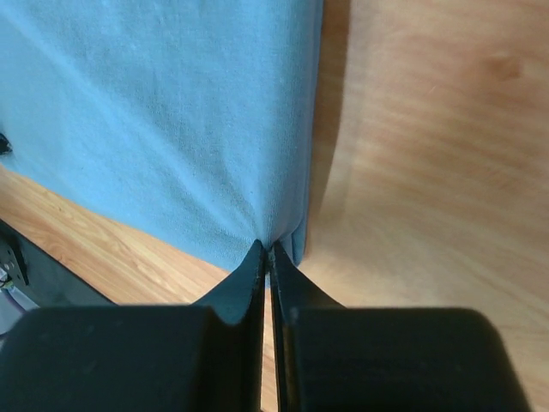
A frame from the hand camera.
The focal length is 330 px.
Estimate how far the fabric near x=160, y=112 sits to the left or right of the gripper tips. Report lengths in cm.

5.2 centimetres to the left.

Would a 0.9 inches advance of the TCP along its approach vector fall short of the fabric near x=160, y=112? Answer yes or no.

Yes.

